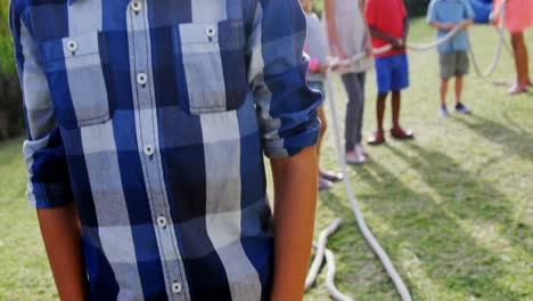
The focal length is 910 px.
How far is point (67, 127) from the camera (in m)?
1.104
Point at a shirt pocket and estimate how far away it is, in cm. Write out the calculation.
Pixel: (210, 66)
Edges: (208, 23), (211, 112)
Apparent size = sqrt((211 - 208)**2 + (112 - 23)**2) = 89 px
Actual size ~ 10.6 cm
Depth = focal length * actual size / apparent size = 910 * 10.6 / 89 = 108.4 cm
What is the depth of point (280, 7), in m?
1.090
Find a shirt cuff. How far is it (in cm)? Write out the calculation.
Pixel: (48, 195)
Edges: (26, 194), (72, 195)
Apparent size = sqrt((72 - 26)**2 + (195 - 194)**2) = 46 px
Actual size ~ 5.7 cm
Depth = focal length * actual size / apparent size = 910 * 5.7 / 46 = 112.8 cm
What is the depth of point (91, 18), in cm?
109.0
